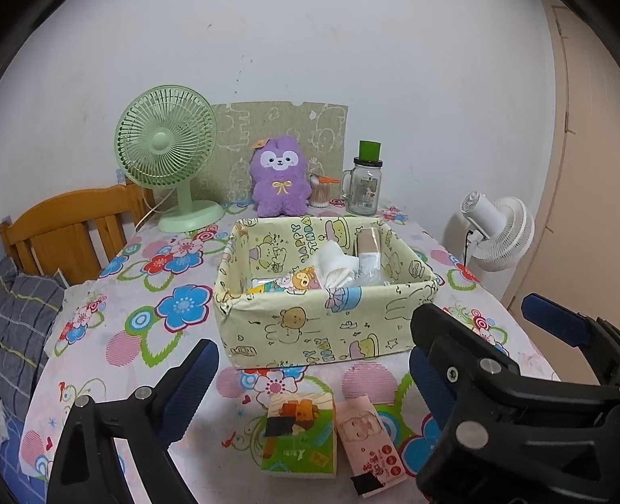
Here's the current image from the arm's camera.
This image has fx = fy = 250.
Which has the lower depth value, pixel column 186, row 253 or pixel column 356, row 98?

Pixel column 186, row 253.

Depth of pixel column 438, row 135 from the viewer?

26.0 inches.

Estimate depth: pixel column 340, row 262.

9.7 inches.

quick check: pixel column 131, row 230 or pixel column 341, row 451 closer to cam?

Pixel column 341, row 451.

Could you estimate how far pixel column 440, row 351 is from the camera?

2.7 inches.

